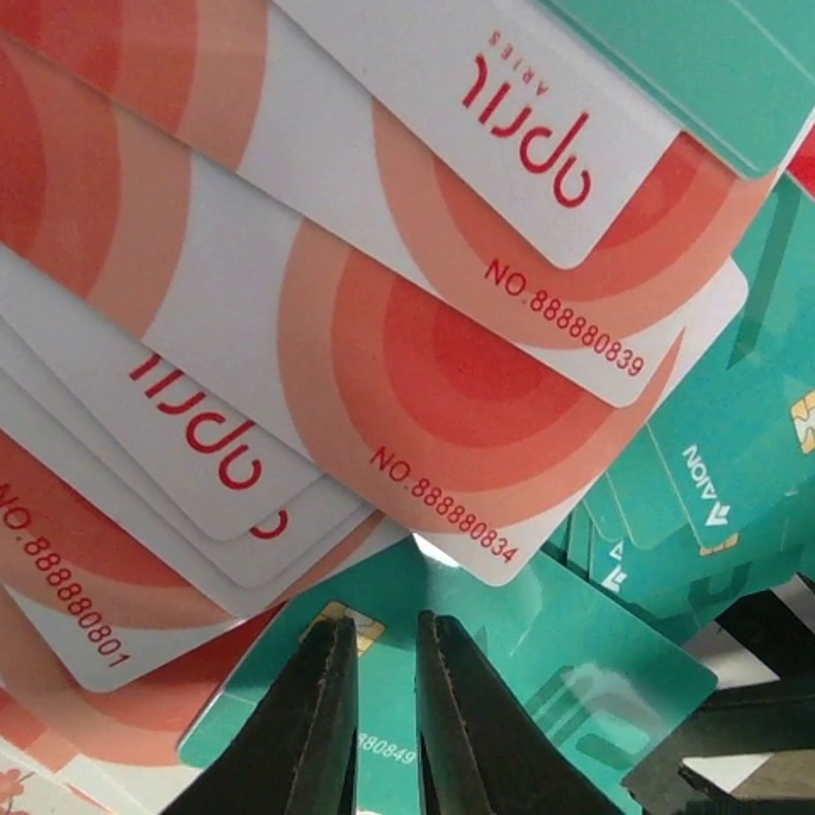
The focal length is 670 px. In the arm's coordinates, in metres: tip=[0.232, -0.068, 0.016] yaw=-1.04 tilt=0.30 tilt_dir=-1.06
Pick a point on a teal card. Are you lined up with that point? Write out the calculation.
Teal card: pixel (605, 686)
Spot straight below the gripper: (384, 645)
Offset right in the image ~ 0.041 m
Offset up in the image ~ -0.024 m
Image right, in the arm's axes = (cos(yaw), sin(yaw)) = (cos(-1.04), sin(-1.04)) = (0.506, -0.862)
Image up, in the arm's axes = (-sin(yaw), cos(yaw)) = (0.862, 0.506)
Move = offset right * image right + offset up * image up = 0.041 * (0.506, -0.862) + (-0.024) * (0.862, 0.506) = (0.000, -0.047) m
Target = tip + move = (0.232, -0.068) + (0.000, -0.047) = (0.232, -0.115) m
Distance to move = sqrt(0.000**2 + (-0.047)**2) = 0.047 m
Lined up (within 0.02 m)? 0.047 >= 0.02, so no
